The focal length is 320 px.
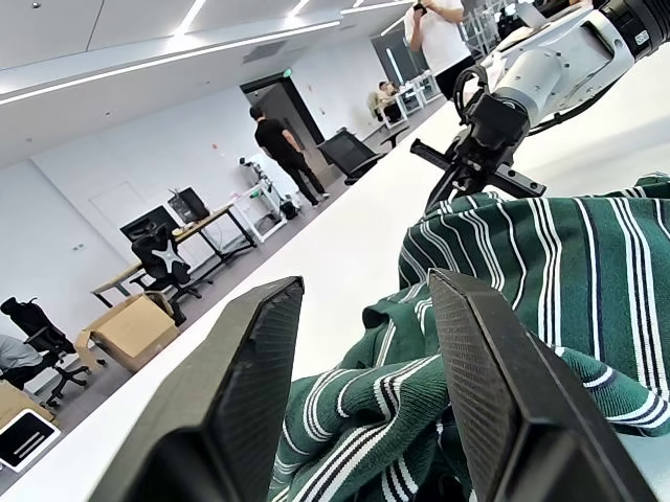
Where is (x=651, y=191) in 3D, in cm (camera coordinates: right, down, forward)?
(21.1, -5.3, 21.8)

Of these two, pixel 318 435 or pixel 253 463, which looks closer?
pixel 253 463

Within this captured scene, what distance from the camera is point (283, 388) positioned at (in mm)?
78

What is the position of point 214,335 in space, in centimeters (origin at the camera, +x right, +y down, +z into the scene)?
(-2.8, 1.4, 6.6)

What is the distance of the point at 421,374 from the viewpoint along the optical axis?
11.4 centimetres

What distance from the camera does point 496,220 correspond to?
0.688 feet

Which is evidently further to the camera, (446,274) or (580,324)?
(580,324)

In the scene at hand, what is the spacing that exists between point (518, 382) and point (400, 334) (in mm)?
169

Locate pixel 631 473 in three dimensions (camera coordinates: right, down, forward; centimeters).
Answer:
(3.9, 2.9, 4.3)

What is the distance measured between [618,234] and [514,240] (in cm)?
5.1

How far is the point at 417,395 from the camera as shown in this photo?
4.36 inches

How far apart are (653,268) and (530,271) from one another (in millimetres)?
55

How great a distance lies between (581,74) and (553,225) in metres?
0.18

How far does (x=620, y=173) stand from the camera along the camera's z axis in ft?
1.02

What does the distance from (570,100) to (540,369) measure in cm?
33.9

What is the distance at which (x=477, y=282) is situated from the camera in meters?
0.08

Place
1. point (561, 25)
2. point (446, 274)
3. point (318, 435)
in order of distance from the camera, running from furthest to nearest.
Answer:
1. point (561, 25)
2. point (318, 435)
3. point (446, 274)

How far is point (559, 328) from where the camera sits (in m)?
0.15

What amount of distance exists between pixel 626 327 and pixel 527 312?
0.04 metres

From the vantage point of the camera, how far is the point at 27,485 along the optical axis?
1.422ft

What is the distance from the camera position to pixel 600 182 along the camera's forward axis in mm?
315

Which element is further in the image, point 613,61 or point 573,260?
point 613,61

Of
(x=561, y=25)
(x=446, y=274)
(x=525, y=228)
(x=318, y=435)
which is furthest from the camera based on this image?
(x=561, y=25)
